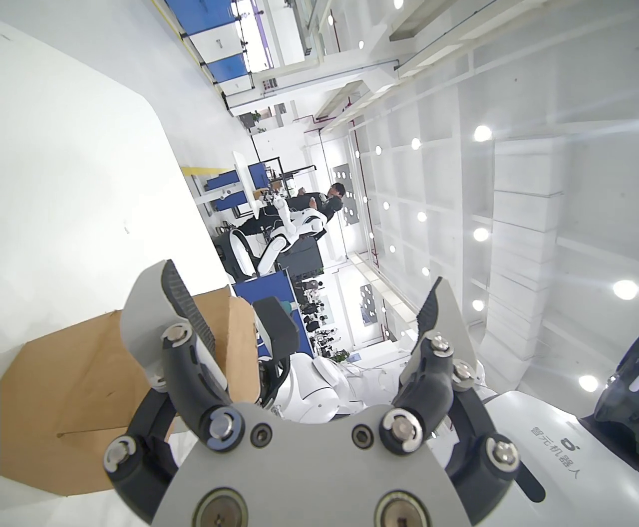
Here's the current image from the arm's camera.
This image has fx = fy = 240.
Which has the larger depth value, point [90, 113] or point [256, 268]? Point [256, 268].
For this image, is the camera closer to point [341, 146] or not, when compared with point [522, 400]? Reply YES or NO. NO.
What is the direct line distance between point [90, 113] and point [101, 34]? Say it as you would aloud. Two hundred twenty-five centimetres.
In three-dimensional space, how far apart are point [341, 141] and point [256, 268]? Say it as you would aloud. Four hundred ninety-four centimetres.
